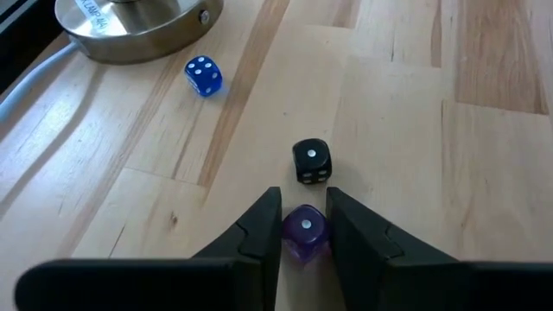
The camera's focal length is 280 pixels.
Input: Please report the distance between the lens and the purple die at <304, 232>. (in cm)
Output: approx. 9.3 cm
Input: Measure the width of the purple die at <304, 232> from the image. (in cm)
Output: approx. 1.5 cm
